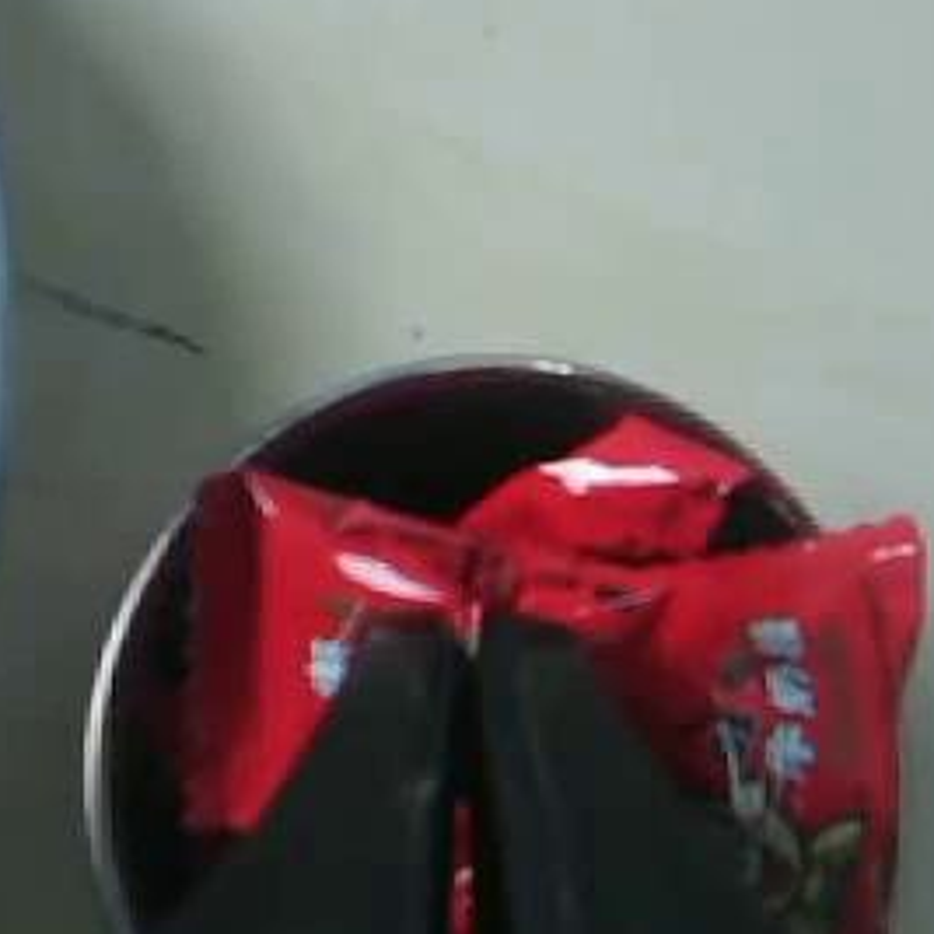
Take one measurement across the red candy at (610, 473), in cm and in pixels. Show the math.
Real size ~ 1.2 cm
Endpoints: (597, 553), (619, 422)
Size in pixels = sqrt((619 - 597)**2 + (553 - 422)**2) = 133 px
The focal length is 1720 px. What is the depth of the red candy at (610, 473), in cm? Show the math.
Depth = focal length * real size / size in pixels = 1720 * 1.2 / 133 = 15.5 cm
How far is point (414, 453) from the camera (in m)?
0.154
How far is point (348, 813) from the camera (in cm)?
8.9
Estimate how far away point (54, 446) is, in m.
0.221
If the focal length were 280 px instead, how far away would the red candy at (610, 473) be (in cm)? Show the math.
Depth = focal length * real size / size in pixels = 280 * 1.2 / 133 = 2.5 cm
